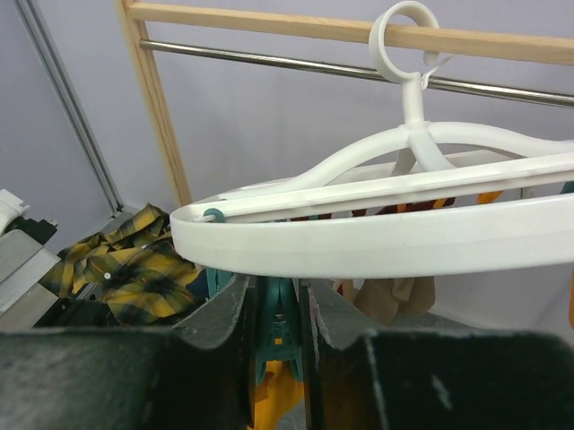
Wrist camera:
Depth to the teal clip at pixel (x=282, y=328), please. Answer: about 12.9 centimeters
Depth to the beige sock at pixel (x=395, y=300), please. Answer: about 59.7 centimeters
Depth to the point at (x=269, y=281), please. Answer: about 12.6 centimeters
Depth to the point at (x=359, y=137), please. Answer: about 60.3 centimeters
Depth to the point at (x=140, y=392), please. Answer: about 3.6 centimeters
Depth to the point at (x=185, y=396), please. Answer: about 4.9 centimeters
